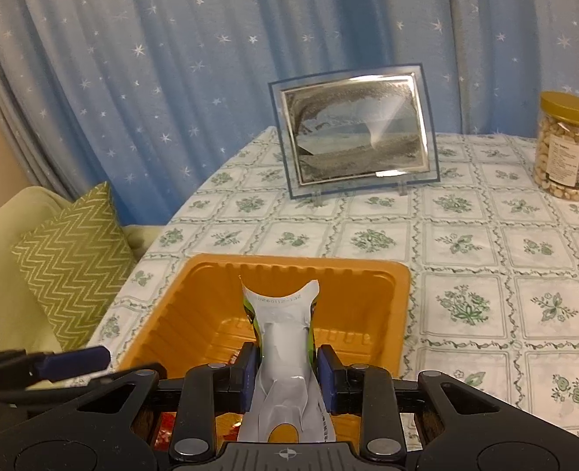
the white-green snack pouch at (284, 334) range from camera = 129 millimeters.
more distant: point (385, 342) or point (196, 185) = Point (196, 185).
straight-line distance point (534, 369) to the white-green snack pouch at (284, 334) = 230 millimeters.
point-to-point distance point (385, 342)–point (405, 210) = 249 millimeters.
